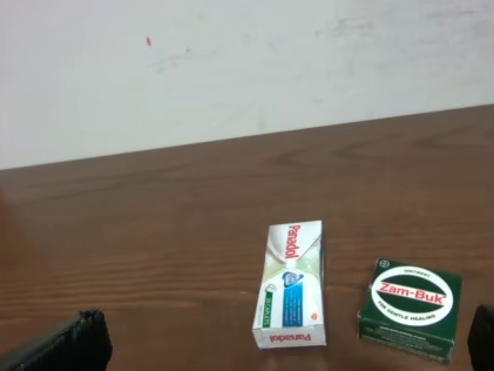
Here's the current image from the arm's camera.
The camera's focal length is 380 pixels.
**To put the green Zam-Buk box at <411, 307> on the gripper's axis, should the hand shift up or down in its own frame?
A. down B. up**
A

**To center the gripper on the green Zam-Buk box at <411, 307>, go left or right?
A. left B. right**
B

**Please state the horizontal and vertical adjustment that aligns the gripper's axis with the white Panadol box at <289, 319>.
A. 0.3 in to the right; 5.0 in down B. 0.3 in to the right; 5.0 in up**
A

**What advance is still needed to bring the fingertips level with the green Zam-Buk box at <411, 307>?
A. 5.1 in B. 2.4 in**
A

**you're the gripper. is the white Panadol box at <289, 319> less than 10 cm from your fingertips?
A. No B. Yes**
A

